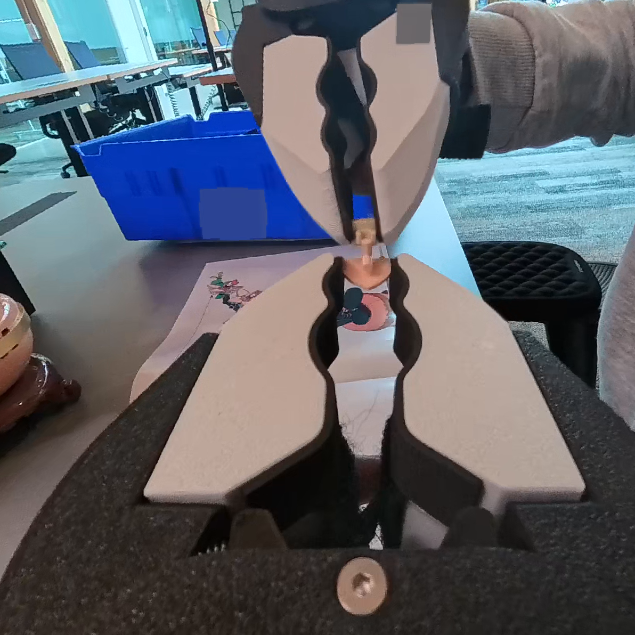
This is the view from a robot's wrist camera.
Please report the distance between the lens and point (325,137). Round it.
13 cm
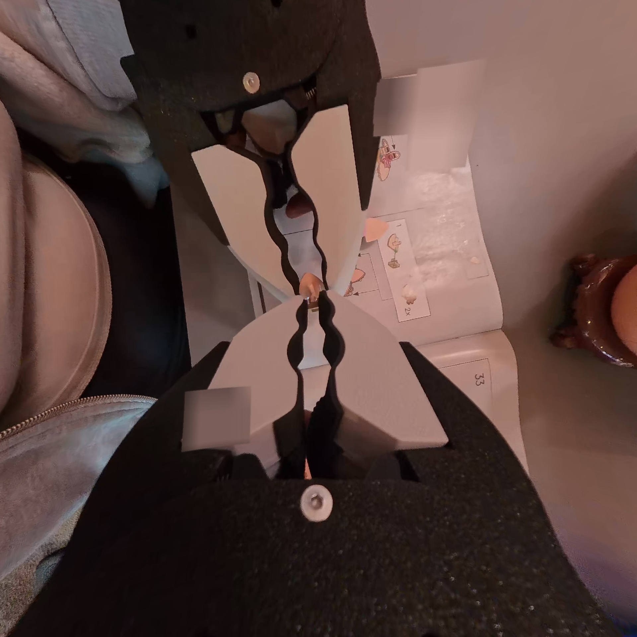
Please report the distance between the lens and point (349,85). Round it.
10 cm
